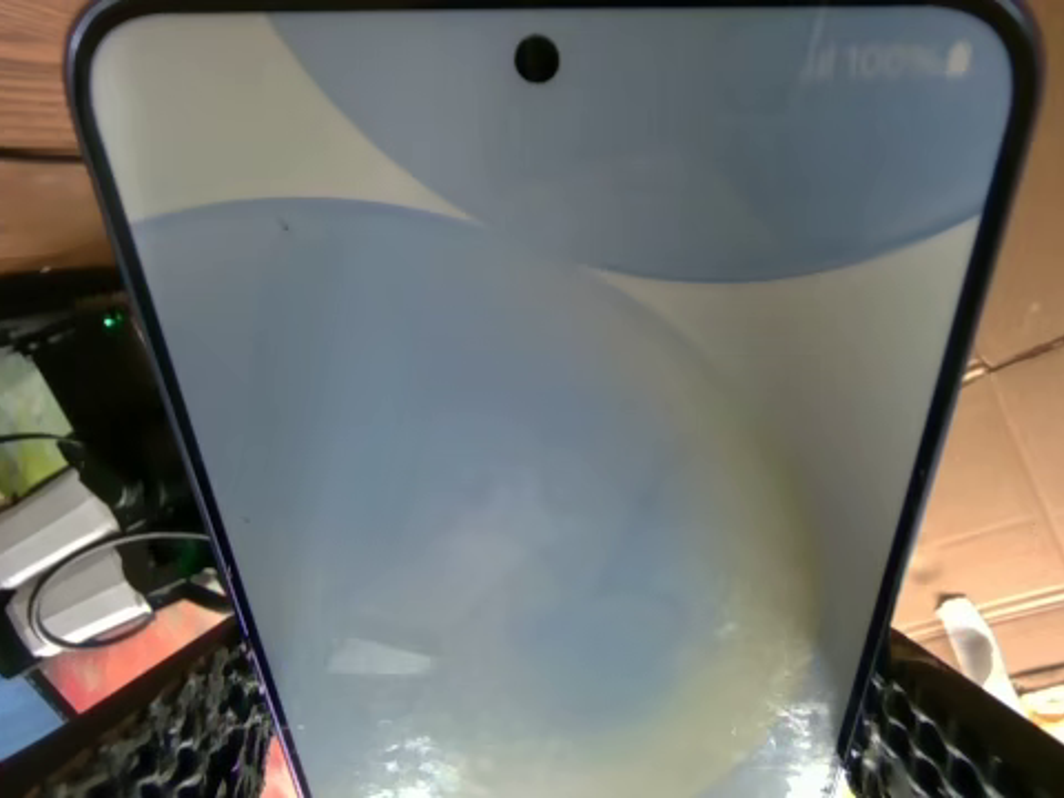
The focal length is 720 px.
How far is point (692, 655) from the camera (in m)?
0.09
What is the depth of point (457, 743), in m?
0.10
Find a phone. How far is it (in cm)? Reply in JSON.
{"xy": [559, 247], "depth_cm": 6.3}
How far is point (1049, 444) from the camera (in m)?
0.84
